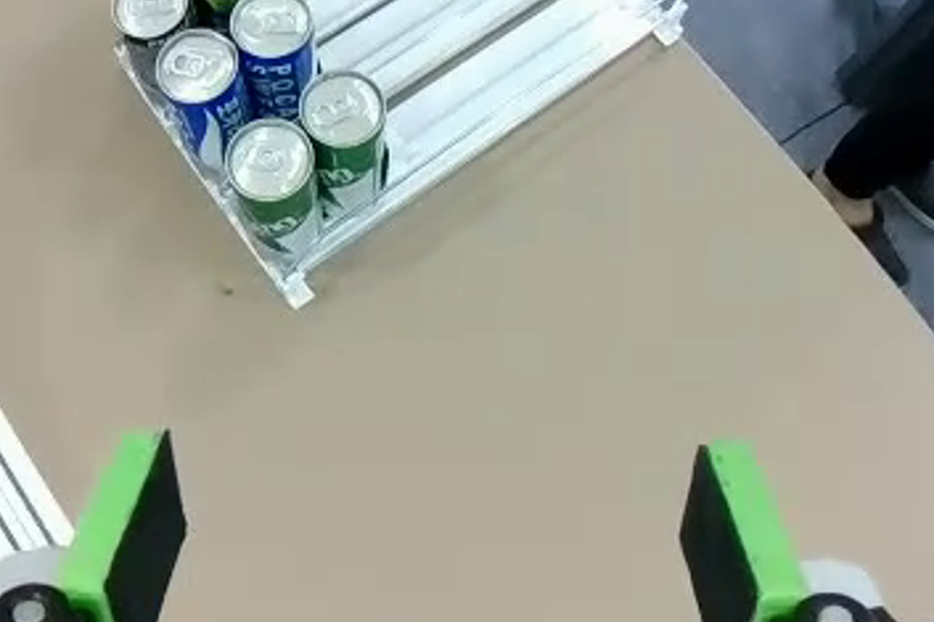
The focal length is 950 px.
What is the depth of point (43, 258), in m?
0.669
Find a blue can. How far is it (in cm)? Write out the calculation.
Location: (268, 22)
Edges: (241, 60), (314, 46)
Apparent size = sqrt((314 - 241)^2 + (60 - 46)^2) = 74 px
Real size: about 4.6 cm
Distance = focal length * real size / apparent size = 950 * 4.6 / 74 = 59.1 cm
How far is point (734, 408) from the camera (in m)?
0.648
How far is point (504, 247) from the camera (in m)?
0.684
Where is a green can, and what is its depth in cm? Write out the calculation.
Location: (345, 109)
Edges: (314, 149), (383, 130)
Apparent size = sqrt((383 - 314)^2 + (149 - 130)^2) = 72 px
Real size: about 4.2 cm
Distance = focal length * real size / apparent size = 950 * 4.2 / 72 = 55.4 cm
